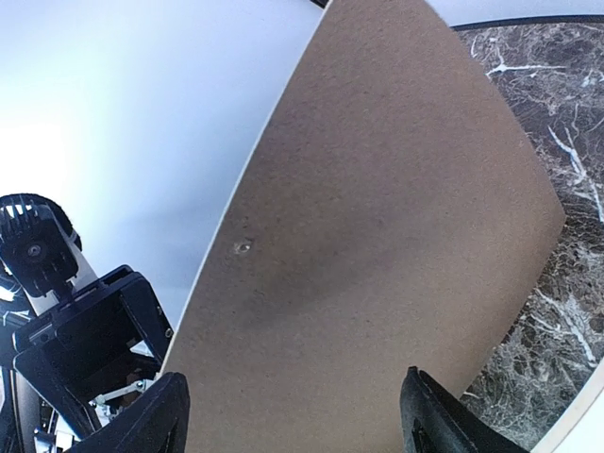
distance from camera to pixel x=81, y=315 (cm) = 16.2
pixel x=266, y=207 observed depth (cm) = 11.2
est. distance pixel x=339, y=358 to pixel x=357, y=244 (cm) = 6.2
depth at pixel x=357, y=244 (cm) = 13.3
